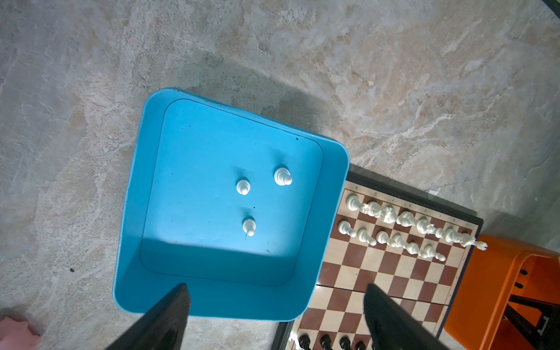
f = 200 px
remaining stroke from the fingertips to the small white pawn located at (283, 178) - 134 millimetres
remaining stroke from the fingertips to the blue tray located at (205, 145) - 144 millimetres
remaining stroke from the fingertips to the board located at (421, 282) - 142 millimetres
TCP line-up move for the blue tray located at (205, 145) - left: 74 millimetres and up: 24 millimetres
